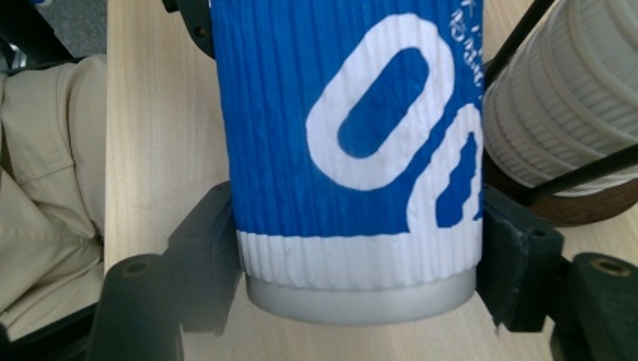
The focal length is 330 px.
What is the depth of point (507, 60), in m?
0.155
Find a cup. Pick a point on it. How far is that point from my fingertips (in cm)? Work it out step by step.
Where the fingertips would meet: at (344, 204), depth: about 11.2 cm
Cup: at (351, 75), depth: about 5.8 cm
Forward = object depth - fingertip depth = 5.8 - 11.2 = -5.4 cm
Right of the fingertips: about -0.3 cm
Down from the fingertips: about -2.7 cm
Distance = sqrt(forward^2 + right^2 + down^2) = sqrt((-5.4)^2 + (-0.3)^2 + (-2.7)^2) = 6.0 cm
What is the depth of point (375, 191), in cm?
6.0
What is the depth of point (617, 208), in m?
0.168
